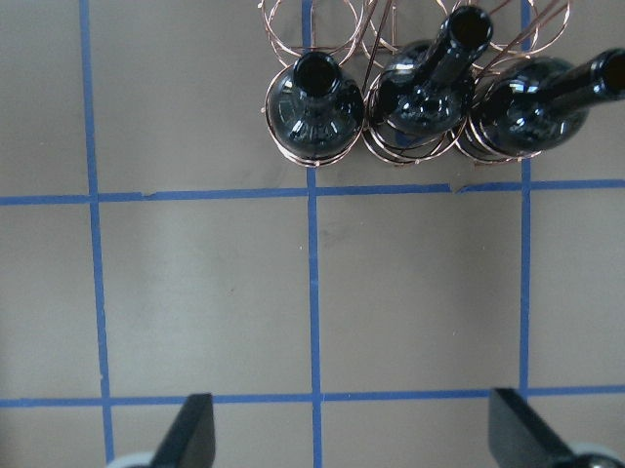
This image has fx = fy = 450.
camera to the surface at (483, 212) distance pls
(1) 19.7 inches
(2) 11.8 inches
1
What's the camera depth reading for the surface at (242, 212)?
(1) 19.9 inches
(2) 85.7 inches
(3) 41.3 inches
(4) 9.6 inches
1
distance camera the surface at (34, 379)
(1) 20.6 inches
(2) 13.6 inches
(3) 31.1 inches
(4) 47.1 inches
1
Distance of the surface at (90, 348) from the lens?
(1) 36.0 inches
(2) 20.4 inches
(3) 11.6 inches
(4) 6.6 inches
2
